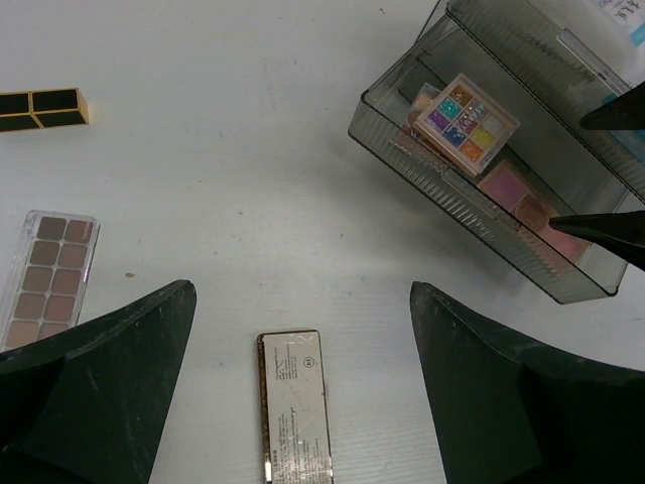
Which direction, right or left, would a robot push the pinkish palette @ (x=529, y=210) to get it to the gold lipstick tube?
left

The flat rectangular compact doesn't move. Which way, right or left, does the beige-brown palette @ (x=48, y=277) need to travel in the image to reach it?
right

With the gripper not moving, is it right or left that the multicolour square palette @ (x=464, y=123) must go in the image to align with it?
left

gripper goes 20cm forward, fingertips past the pinkish palette @ (x=529, y=210)? Answer yes or no.
yes

